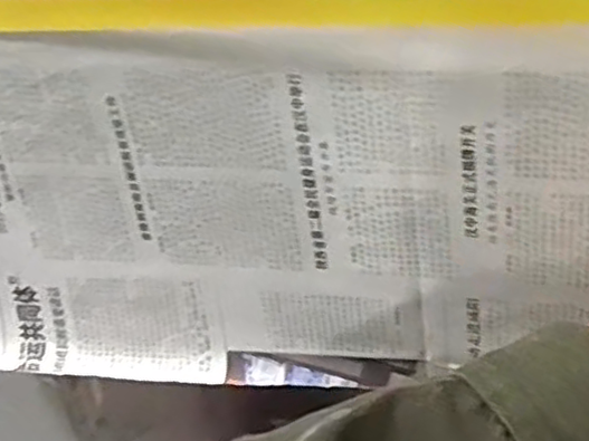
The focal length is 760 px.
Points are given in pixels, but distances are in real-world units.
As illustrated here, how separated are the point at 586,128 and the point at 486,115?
42 millimetres

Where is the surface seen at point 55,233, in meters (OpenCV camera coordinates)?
(-0.120, 0.007, 0.424)

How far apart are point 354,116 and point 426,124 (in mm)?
32

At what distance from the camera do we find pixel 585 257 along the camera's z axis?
1.073ft

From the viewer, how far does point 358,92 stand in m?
0.328

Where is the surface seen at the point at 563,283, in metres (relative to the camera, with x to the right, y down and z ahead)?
(0.127, 0.030, 0.338)

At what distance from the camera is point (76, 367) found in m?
0.443

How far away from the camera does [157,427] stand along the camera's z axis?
504 mm

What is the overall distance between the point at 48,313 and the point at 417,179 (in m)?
0.225

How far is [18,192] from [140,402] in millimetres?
152

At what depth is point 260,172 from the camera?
36.9 centimetres

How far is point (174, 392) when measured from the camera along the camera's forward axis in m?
0.489

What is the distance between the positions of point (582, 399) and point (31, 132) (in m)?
0.289

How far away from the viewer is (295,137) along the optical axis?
35.1 cm

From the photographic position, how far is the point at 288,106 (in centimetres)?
34.4

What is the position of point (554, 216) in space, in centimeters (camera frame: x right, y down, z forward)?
(11.7, -0.2, 32.3)

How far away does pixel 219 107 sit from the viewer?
356 millimetres
